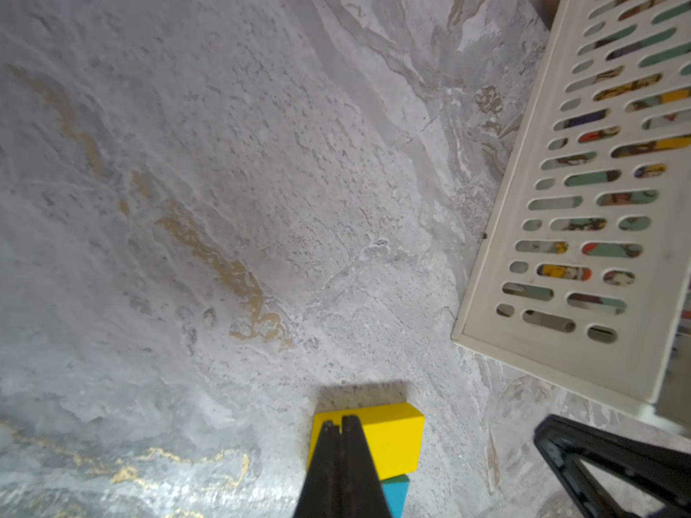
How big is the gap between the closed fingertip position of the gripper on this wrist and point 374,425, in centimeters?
5.7

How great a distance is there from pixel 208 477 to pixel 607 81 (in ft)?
0.884

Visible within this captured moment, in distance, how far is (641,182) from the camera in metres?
0.131

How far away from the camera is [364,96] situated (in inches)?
5.60

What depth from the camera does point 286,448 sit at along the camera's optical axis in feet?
0.449

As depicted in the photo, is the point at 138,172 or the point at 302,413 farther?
the point at 302,413

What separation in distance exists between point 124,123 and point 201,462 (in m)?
0.127

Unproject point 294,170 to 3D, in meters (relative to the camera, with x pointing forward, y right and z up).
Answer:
(0.129, -0.023, 0.037)

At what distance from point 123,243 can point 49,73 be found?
2.06 inches

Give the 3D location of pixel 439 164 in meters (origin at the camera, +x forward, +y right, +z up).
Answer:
(0.168, 0.053, 0.050)

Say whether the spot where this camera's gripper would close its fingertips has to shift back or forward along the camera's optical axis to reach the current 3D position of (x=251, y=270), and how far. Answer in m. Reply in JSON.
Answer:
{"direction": "forward", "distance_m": 0.029}

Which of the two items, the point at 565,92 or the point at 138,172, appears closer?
the point at 138,172

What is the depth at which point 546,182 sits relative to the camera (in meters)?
0.173

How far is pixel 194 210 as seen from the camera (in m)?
0.112

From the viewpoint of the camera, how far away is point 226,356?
0.398ft

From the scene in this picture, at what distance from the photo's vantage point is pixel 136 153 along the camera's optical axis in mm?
102

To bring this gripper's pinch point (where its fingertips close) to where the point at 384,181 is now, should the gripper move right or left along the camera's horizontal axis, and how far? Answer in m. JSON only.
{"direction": "right", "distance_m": 0.021}

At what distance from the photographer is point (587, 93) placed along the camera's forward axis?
167 mm

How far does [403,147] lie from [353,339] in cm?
9.8

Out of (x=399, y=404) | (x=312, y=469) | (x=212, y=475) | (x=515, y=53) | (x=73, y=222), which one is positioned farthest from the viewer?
(x=515, y=53)

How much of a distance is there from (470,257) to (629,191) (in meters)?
0.077

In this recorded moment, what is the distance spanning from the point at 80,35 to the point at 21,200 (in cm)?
5.3

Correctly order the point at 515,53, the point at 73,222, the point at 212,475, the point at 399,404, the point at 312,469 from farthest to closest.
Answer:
the point at 515,53 → the point at 399,404 → the point at 212,475 → the point at 73,222 → the point at 312,469

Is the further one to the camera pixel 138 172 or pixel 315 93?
pixel 315 93

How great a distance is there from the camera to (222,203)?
0.381ft

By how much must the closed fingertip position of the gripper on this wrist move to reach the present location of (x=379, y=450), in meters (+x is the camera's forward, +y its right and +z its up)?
(0.050, 0.019, -0.037)

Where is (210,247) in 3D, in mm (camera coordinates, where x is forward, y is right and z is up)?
(115, -54, 4)
